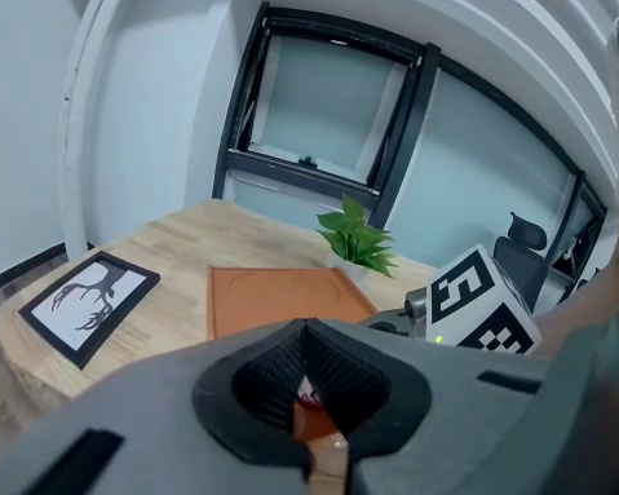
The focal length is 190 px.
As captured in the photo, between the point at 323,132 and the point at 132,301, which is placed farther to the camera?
the point at 323,132

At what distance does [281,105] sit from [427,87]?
804 mm

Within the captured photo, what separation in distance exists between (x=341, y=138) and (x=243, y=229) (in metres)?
0.838

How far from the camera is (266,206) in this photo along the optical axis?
113.0 cm

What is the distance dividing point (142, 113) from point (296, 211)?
97.1cm

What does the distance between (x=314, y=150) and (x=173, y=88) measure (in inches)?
32.27

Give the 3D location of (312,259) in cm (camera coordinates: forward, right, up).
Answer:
(55.7, 0.7, -3.4)

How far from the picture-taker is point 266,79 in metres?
0.864

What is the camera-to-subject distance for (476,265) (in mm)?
123

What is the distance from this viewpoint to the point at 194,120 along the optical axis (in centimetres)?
62.6

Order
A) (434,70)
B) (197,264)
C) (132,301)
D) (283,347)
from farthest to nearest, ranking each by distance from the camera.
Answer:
(434,70) > (197,264) > (132,301) > (283,347)

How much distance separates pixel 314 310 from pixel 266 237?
363 mm

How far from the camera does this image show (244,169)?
985 millimetres

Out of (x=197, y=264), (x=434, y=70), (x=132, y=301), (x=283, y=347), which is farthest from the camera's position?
(x=434, y=70)

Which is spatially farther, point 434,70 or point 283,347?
point 434,70

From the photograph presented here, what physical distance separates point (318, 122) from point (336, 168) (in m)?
0.301

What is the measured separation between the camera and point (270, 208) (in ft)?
3.722

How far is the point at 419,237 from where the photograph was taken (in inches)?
44.42

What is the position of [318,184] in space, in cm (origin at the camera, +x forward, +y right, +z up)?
(99.9, 5.0, 33.6)

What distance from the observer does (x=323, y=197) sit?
1066 millimetres

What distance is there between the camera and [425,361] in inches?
2.26

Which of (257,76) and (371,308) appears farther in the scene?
(257,76)

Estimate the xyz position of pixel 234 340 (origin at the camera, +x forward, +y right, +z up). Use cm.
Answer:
(7.9, -3.2, -4.1)
